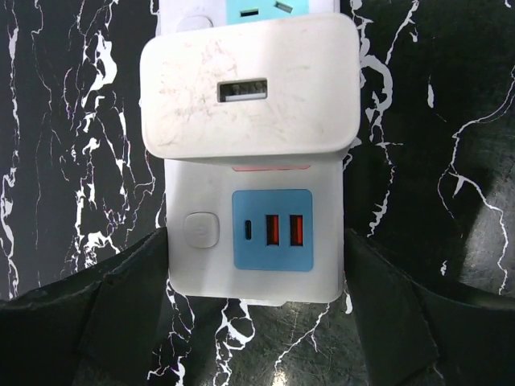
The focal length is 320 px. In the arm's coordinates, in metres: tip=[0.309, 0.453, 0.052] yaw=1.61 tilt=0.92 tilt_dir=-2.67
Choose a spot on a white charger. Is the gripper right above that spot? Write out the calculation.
White charger: pixel (242, 100)
Spot straight below the gripper: (256, 237)
Gap right in the image ≈ 0.032 m, after correcting for the viewing angle (in raw pixels, the point is left of the landing spot)
Gap up in the image ≈ 0.047 m
Image right, in the arm's axes = (cos(yaw), sin(yaw)) = (cos(1.61), sin(1.61)) = (-0.039, 0.999)
Image up, in the arm's axes = (-sin(yaw), cos(yaw)) = (-0.999, -0.039)
Move = gap right * image right + gap up * image up = 0.032 * (-0.039, 0.999) + 0.047 * (-0.999, -0.039) = (-0.048, 0.030) m
New position = tip + move = (0.309, 0.453) + (-0.048, 0.030) = (0.261, 0.483) m
Length of the move = sqrt((-0.048)^2 + 0.030^2) = 0.057 m
Lined up (within 0.02 m)? 0.057 >= 0.02, so no
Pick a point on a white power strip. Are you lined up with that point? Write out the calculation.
White power strip: pixel (206, 267)
Spot straight below the gripper: (256, 237)
Gap right in the image ≈ -0.008 m
Gap up in the image ≈ -0.009 m
Image right, in the arm's axes = (cos(yaw), sin(yaw)) = (cos(1.61), sin(1.61)) = (-0.039, 0.999)
Image up, in the arm's axes = (-sin(yaw), cos(yaw)) = (-0.999, -0.039)
Move = gap right * image right + gap up * image up = -0.008 * (-0.039, 0.999) + (-0.009) * (-0.999, -0.039) = (0.009, -0.008) m
New position = tip + move = (0.309, 0.453) + (0.009, -0.008) = (0.318, 0.445) m
Length of the move = sqrt(0.009^2 + (-0.008)^2) = 0.012 m
Lined up (within 0.02 m)? 0.012 < 0.02, so yes
